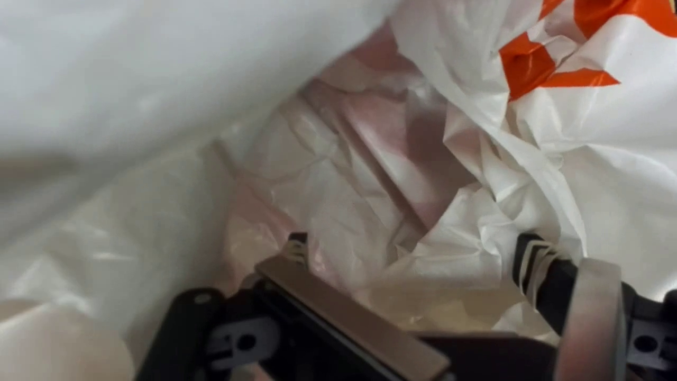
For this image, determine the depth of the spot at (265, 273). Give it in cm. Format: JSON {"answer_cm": 11.7}
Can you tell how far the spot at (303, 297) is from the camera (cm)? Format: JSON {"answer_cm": 9.8}
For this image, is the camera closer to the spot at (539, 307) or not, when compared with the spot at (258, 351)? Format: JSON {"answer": false}
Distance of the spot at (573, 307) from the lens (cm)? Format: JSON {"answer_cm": 9.7}
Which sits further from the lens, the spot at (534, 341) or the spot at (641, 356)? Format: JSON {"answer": "spot at (641, 356)"}
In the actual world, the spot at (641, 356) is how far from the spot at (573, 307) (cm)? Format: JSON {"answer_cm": 4.1}
